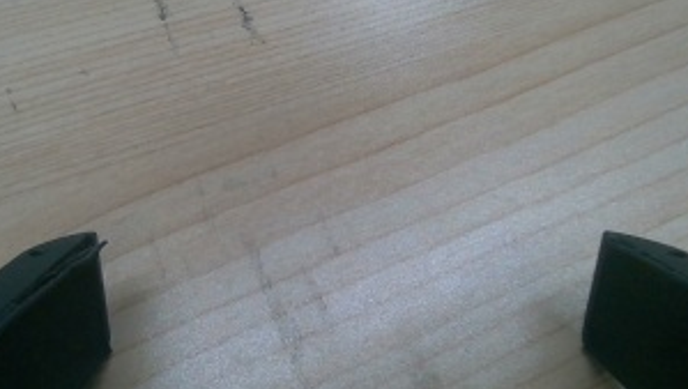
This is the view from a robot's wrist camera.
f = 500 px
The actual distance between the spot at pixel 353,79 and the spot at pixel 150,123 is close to 52 millimeters.
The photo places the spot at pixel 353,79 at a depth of 130 millimeters.
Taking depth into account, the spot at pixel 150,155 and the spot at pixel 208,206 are 20 millimeters apart.
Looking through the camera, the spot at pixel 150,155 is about 114 millimeters away.
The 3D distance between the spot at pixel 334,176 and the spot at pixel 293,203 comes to 12 millimeters.
